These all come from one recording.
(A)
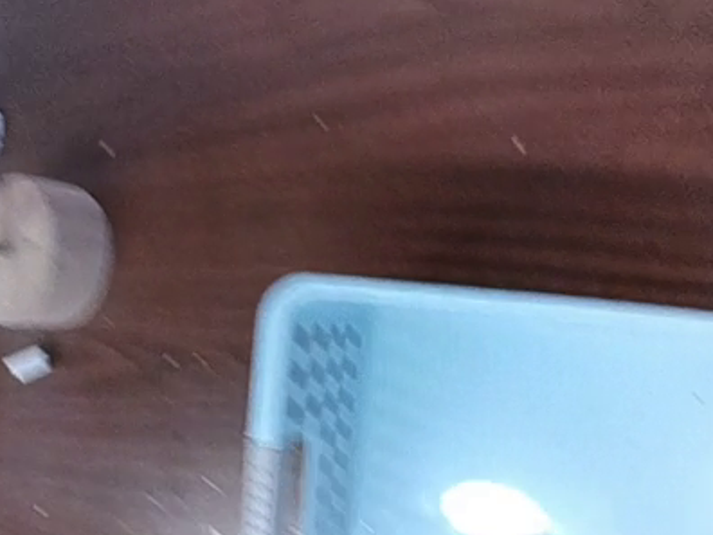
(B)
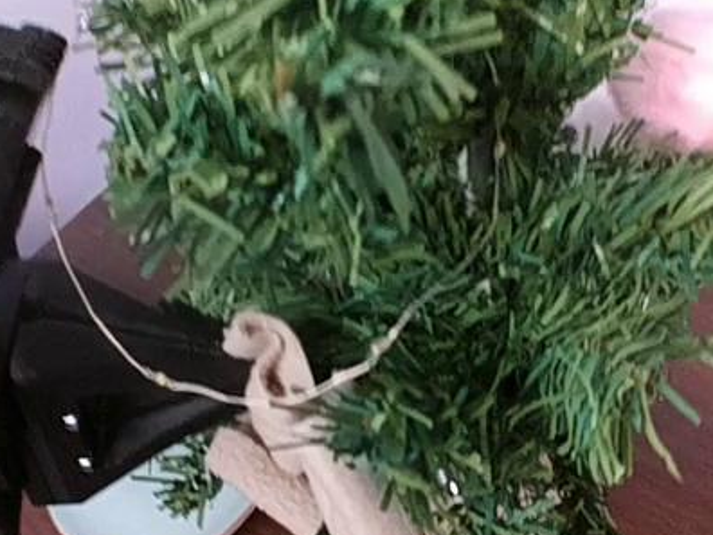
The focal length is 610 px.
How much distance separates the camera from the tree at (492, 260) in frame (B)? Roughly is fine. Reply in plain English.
Seen from the camera, the tree at (492, 260) in frame (B) lies at a depth of 16 centimeters.

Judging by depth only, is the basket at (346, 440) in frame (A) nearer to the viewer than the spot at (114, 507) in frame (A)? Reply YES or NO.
YES.

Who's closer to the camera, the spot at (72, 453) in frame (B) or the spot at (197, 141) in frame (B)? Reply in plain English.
Of the spot at (72, 453) in frame (B) and the spot at (197, 141) in frame (B), nearest the camera position is the spot at (197, 141) in frame (B).

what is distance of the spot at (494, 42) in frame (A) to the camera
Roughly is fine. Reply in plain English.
The spot at (494, 42) in frame (A) appears at a camera distance of 30 centimeters.

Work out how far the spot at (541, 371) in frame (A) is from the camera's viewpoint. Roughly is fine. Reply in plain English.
The range from the camera to the spot at (541, 371) in frame (A) is 27 centimeters.

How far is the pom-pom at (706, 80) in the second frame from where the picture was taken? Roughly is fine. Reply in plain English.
The distance from the camera to the pom-pom at (706, 80) in the second frame comes out to 13 centimeters.

